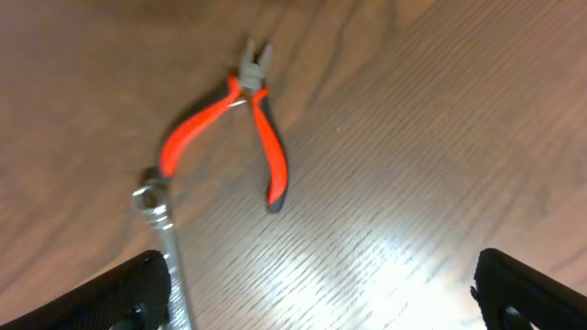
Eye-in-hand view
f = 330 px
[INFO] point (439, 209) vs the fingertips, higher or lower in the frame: higher
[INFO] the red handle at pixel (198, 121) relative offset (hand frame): left: 7 centimetres, then up: 0 centimetres, then forward: 13 centimetres
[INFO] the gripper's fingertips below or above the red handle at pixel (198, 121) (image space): below
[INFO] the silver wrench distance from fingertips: 17 centimetres
